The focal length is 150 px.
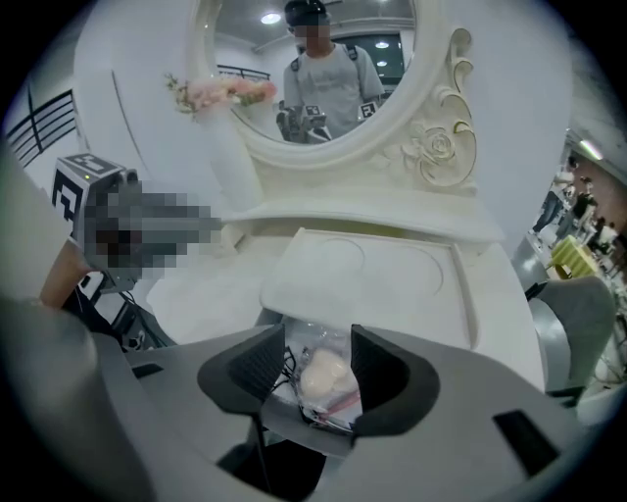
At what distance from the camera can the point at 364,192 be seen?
278 mm

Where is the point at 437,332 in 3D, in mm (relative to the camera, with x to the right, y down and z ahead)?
(113, 75, 105)

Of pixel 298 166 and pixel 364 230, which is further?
pixel 298 166

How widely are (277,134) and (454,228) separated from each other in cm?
42.0

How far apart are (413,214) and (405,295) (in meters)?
0.141

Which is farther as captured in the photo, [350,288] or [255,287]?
[255,287]

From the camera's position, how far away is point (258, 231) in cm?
40.7

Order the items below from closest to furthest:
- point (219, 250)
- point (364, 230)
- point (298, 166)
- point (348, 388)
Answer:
point (348, 388)
point (364, 230)
point (298, 166)
point (219, 250)

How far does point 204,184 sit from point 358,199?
59.2 cm

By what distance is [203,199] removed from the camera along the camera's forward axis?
1.775ft

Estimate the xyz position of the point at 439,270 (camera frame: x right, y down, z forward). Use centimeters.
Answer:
(14.6, 2.1, 14.6)

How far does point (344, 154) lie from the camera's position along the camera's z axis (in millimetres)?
256

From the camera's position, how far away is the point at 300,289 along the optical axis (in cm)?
17.0

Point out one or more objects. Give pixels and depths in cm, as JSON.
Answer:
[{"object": "white box", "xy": [392, 278], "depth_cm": 15.5}]

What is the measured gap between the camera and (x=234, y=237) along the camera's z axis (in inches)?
14.45

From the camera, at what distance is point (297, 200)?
0.982ft

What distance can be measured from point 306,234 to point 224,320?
21.0 cm

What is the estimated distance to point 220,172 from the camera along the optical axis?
26.8 cm
